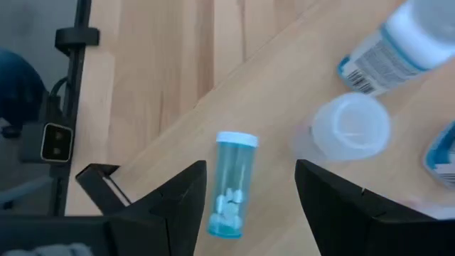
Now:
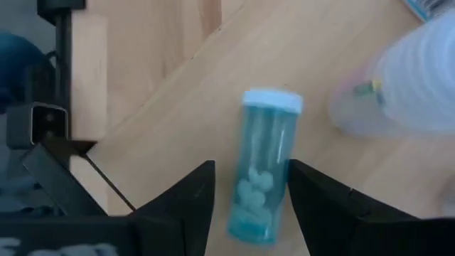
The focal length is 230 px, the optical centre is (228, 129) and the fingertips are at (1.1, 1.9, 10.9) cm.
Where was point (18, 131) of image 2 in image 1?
[31, 146]
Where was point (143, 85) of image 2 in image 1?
[142, 115]
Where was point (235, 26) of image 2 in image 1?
[227, 86]
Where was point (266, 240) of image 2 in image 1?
[236, 236]
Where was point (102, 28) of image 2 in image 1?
[111, 64]
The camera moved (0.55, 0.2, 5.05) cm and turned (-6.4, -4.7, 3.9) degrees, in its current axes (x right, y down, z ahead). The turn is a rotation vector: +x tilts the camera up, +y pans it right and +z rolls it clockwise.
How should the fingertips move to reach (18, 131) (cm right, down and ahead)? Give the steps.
Match in image 1: (31, 146)
Lens distortion: small
Without the rotation = (31, 146) rotated by (6.4, 4.7, -3.9) degrees = (63, 132)
Disparity in x = 63 − 18 = 45 px
Pixels from centre = 63 − 228 = -165 px
Depth = (focal length × move right − pixels from centre × move ahead) ÷ disparity = (230 × 0.55 − (-165) × 5.05) ÷ 45 = (126.5 − (-833.25)) ÷ 45 = 959.75 ÷ 45 = 21.3 cm
Right of the camera ≈ -19.7 cm
Down from the camera ≈ 0.2 cm
From the fingertips = (right, down, depth) − fingertips = (-19.7, 0.2, 21.3) − (1.1, 1.9, 10.9) = (-20.8, -1.7, 10.4) cm
Between the fingers? no
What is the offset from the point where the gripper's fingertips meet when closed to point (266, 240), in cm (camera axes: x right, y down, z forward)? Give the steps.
Match in image 1: (236, 236)
Lens distortion: small
Without the rotation = (236, 236) rotated by (6.4, 4.7, -3.9) degrees = (260, 205)
Disparity in y = 205 − 240 = -35 px
Pixels from centre = 205 − 129 = 76 px
Depth = (focal length × move down − pixels from centre × move ahead) ÷ disparity = (230 × 0.2 − 76 × 5.05) ÷ (-35) = (46 − 383.8) ÷ (-35) = -337.8 ÷ (-35) = 9.7 cm
Right of the camera = (x − centre x) × depth ÷ focal length = (266 − 228) × 9.7 ÷ 230 = 1.6 cm
Down from the camera = (y − centre y) × depth ÷ focal length = (240 − 129) × 9.7 ÷ 230 = 4.7 cm
From the fingertips = (right, down, depth) − fingertips = (1.6, 4.7, 9.7) − (1.1, 1.9, 10.9) = (0.5, 2.8, -1.2) cm
Between the fingers? no
